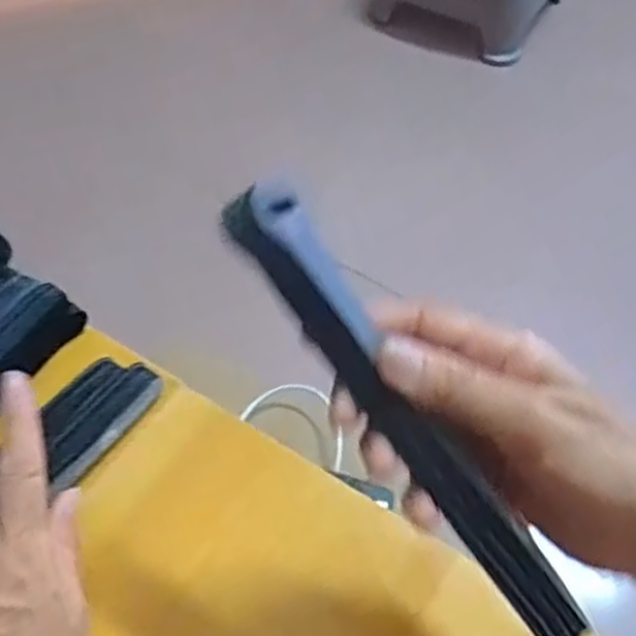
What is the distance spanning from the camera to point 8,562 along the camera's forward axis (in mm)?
330

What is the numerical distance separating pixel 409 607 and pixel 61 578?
0.161 meters

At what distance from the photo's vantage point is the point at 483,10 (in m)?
1.342

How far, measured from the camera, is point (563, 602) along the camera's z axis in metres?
0.268

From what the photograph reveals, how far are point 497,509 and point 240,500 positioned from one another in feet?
0.543

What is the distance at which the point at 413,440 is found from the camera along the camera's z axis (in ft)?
0.911

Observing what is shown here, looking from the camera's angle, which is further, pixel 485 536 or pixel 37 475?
pixel 37 475

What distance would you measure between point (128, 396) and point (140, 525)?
0.073 m

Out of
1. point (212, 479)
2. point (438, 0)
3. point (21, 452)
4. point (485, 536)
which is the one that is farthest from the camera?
point (438, 0)

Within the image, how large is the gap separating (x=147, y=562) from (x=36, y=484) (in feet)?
0.228

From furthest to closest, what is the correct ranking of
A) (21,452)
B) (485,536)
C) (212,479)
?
(212,479) → (21,452) → (485,536)

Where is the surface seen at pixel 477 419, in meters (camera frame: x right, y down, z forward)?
(0.056, 0.036, 0.264)

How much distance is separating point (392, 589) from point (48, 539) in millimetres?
162

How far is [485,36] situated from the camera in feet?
4.540

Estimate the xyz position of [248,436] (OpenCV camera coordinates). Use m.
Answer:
(-0.037, 0.064, 0.422)

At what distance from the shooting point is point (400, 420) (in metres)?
0.278

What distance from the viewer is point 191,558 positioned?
1.262ft

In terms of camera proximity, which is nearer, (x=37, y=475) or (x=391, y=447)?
(x=391, y=447)

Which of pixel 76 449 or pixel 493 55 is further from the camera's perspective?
pixel 493 55

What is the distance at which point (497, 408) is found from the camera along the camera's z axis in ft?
0.856

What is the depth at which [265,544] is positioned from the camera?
390mm

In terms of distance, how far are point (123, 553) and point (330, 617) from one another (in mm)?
106

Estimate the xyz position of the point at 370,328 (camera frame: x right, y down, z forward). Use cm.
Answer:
(1.9, 0.4, 27.7)
